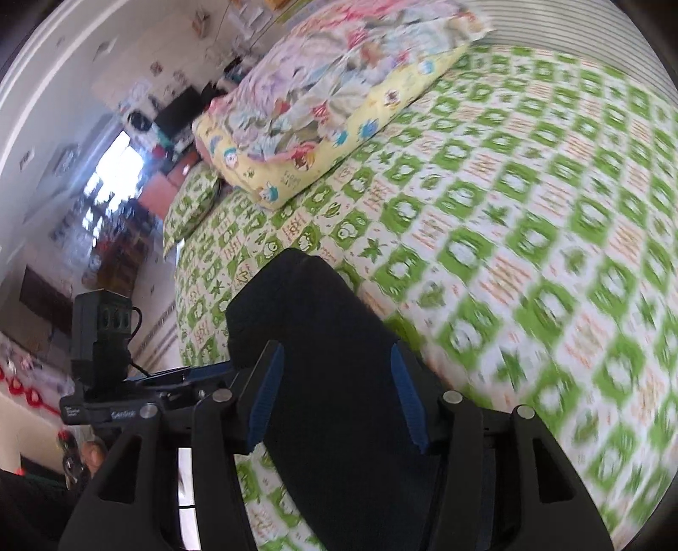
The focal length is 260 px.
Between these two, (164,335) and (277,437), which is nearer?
(277,437)

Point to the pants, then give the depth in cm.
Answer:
[321, 339], 19.7 cm

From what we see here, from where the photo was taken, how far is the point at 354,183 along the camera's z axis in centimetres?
31.9

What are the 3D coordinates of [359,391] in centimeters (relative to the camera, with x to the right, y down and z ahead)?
(1.7, 7.9, 17.2)

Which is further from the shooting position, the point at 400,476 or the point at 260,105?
the point at 260,105

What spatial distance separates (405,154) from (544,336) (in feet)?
0.854

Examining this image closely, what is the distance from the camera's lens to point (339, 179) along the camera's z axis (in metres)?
0.339

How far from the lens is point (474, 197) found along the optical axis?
0.218m

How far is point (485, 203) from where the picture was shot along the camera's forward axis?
0.686 feet

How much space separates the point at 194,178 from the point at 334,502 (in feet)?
2.152

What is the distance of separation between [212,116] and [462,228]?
453 millimetres

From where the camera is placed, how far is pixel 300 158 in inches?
12.39

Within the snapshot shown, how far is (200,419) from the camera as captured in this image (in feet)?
0.202

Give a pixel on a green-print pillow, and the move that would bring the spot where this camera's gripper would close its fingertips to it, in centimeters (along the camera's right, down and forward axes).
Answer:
[190, 208], offset (-32.7, -19.6, 37.9)

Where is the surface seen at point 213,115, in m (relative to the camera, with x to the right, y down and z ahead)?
(-0.224, -0.300, 0.372)

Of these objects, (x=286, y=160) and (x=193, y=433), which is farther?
(x=286, y=160)

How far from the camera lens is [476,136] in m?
0.248

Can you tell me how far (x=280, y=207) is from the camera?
36.7 centimetres

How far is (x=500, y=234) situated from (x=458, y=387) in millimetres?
130
